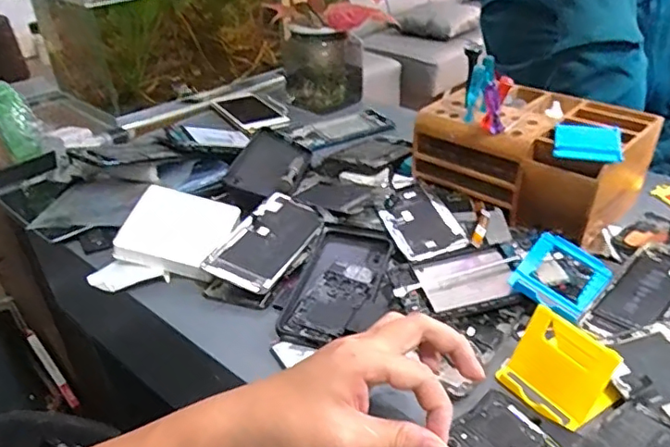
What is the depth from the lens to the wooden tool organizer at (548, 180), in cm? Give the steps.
Edges: (415, 118), (641, 190)
True size parallel to the image plane ≈ 26.0 cm
Size in the image = √((641 − 415)² + (190 − 118)²) = 237 px
Focal length ≈ 560 px
Depth = focal length × true size ÷ size in the image = 560 × 26.0 ÷ 237 = 61.4 cm
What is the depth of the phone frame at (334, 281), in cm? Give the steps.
Edges: (287, 298), (393, 298)
True size parallel to the image plane ≈ 9.9 cm
Size in the image = 393 − 287 = 106 px
Depth = focal length × true size ÷ size in the image = 560 × 9.9 ÷ 106 = 52.3 cm
